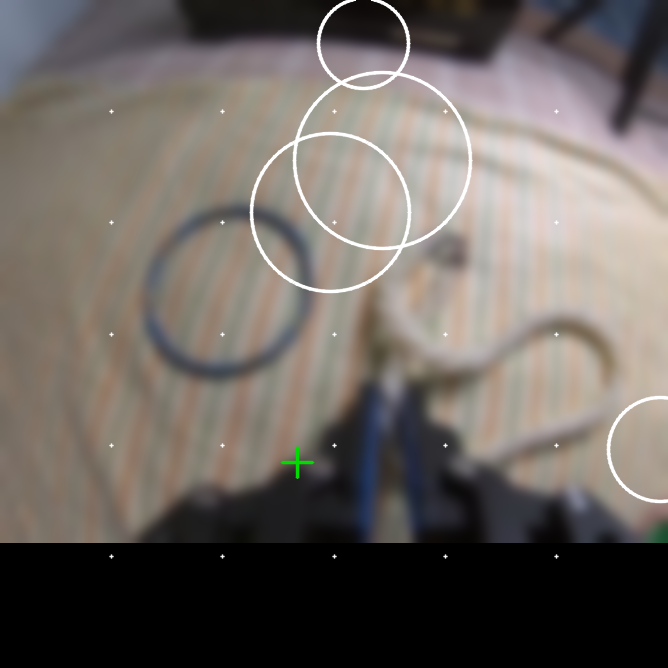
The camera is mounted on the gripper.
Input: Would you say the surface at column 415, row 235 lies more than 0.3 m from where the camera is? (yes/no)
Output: no
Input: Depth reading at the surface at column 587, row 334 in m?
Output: about 0.133 m
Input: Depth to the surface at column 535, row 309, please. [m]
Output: about 0.138 m
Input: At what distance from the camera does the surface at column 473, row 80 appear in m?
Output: about 0.210 m
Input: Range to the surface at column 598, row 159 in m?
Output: about 0.176 m
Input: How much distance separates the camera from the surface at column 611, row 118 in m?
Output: about 0.215 m
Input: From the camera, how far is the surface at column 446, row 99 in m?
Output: about 0.195 m
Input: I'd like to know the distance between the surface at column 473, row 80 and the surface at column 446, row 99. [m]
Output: about 0.040 m
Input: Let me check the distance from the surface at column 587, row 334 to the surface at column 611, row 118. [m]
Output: about 0.207 m
